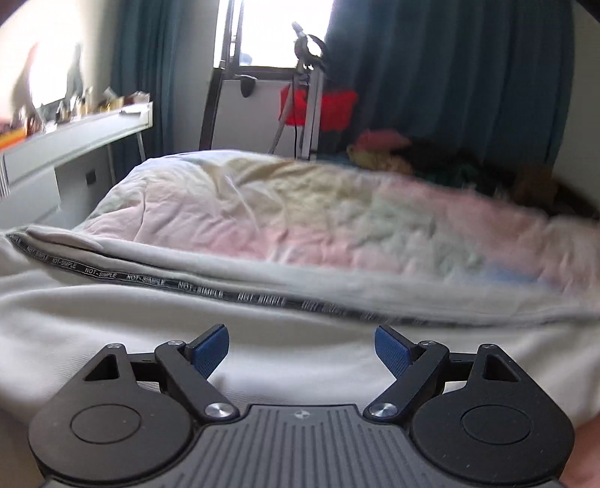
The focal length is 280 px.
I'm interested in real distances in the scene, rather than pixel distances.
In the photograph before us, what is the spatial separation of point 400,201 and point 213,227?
1.178ft

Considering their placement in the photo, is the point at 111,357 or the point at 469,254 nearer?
the point at 111,357

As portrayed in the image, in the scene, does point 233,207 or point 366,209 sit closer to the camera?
point 233,207

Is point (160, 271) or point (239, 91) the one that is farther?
point (239, 91)

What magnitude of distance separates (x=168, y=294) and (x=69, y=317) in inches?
4.01

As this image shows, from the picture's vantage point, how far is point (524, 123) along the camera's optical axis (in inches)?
50.12

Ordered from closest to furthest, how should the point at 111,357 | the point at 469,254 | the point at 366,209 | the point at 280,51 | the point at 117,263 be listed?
the point at 111,357, the point at 117,263, the point at 469,254, the point at 366,209, the point at 280,51

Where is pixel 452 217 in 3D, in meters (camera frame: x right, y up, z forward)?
(0.302, 0.092, 0.513)

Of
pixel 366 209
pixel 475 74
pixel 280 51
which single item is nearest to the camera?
pixel 366 209

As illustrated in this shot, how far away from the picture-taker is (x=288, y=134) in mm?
1220

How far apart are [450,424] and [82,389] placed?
0.10 metres

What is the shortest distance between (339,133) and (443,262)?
1.25 m

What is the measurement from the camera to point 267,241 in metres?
0.38

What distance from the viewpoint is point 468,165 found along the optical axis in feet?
3.86

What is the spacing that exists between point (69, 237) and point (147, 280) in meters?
0.12

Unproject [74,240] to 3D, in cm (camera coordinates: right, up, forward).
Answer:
(-25.5, 2.5, 23.2)

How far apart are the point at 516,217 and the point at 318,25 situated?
1.49m

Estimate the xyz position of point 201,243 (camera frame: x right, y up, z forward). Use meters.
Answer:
(-0.130, 0.024, 0.337)

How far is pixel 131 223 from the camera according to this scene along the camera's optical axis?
0.34 meters

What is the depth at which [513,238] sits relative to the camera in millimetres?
503

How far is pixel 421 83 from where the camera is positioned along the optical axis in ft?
4.17

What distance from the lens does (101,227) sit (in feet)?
1.06

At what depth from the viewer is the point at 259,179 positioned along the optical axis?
0.52 metres
